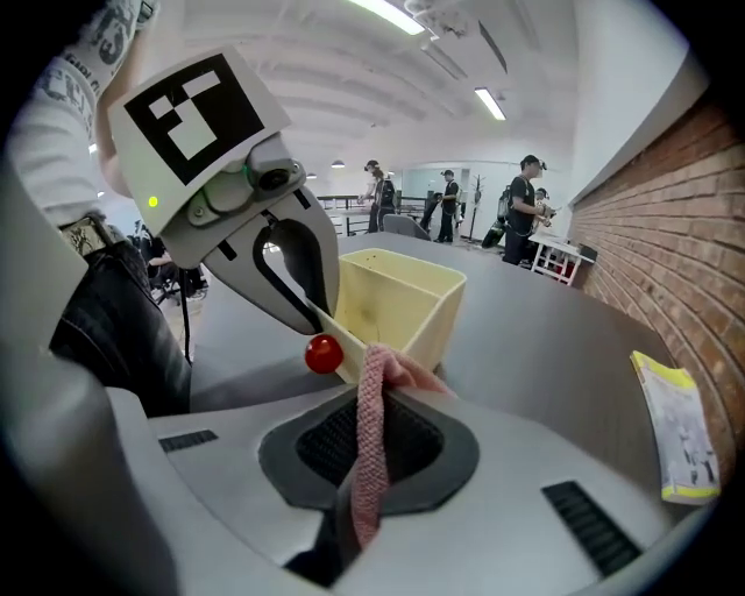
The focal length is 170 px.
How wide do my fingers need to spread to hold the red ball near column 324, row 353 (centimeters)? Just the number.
2.8
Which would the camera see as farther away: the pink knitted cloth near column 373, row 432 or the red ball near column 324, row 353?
red ball
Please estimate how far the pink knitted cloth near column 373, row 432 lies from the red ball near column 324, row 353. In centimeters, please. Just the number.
6.3
